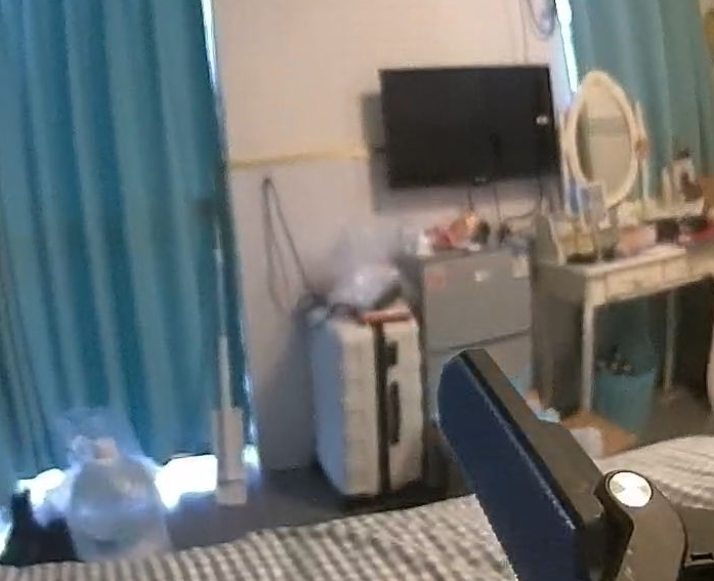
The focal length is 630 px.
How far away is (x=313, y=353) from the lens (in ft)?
6.528

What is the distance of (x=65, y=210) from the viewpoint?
1857 millimetres

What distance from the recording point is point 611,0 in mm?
2158

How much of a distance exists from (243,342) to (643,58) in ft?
6.150

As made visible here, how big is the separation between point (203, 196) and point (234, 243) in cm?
18.6

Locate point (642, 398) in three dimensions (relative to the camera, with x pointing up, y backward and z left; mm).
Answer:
(-400, -2031, -1008)

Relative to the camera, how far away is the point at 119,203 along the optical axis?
191.6cm

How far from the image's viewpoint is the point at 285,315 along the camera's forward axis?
208.8 cm

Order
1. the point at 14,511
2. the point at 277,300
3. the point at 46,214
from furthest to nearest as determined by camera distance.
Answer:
the point at 277,300 > the point at 46,214 > the point at 14,511

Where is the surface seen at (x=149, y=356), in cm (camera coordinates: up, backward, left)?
(-22.6, -198.1, 66.7)

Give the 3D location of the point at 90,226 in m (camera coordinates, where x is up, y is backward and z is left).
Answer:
(0.192, -1.883, 0.845)

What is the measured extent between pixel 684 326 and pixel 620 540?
2601 mm

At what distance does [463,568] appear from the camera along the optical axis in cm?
63.2

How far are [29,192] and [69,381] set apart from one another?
0.645 metres

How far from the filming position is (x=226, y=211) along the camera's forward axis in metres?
2.015

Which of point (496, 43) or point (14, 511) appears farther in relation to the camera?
point (496, 43)

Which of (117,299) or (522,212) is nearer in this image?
(117,299)

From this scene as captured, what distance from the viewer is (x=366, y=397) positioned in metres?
1.820

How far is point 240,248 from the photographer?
2.028 meters

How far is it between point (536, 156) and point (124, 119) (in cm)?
144.1

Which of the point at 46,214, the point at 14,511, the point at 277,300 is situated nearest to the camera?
the point at 14,511

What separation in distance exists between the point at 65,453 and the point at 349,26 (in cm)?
171.3
